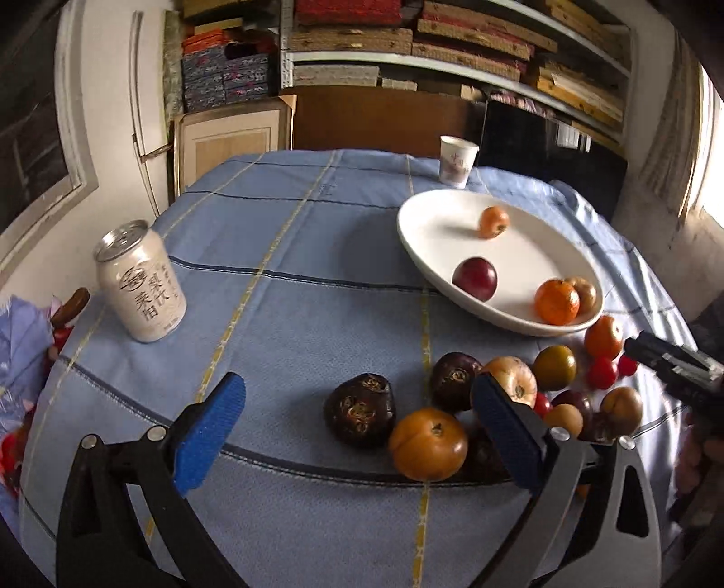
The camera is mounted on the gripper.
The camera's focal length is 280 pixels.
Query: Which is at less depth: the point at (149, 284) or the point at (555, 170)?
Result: Looks like the point at (149, 284).
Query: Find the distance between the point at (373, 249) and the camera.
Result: Approximately 11.7in.
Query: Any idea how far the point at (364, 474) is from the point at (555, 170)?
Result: Roughly 59.4in.
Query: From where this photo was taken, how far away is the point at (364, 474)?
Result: It's roughly 5.6in from the lens.
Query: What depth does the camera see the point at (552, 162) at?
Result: Close to 39.3in.
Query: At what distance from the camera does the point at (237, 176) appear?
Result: Somewhere near 17.5in.
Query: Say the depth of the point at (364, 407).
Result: Around 6.0in.
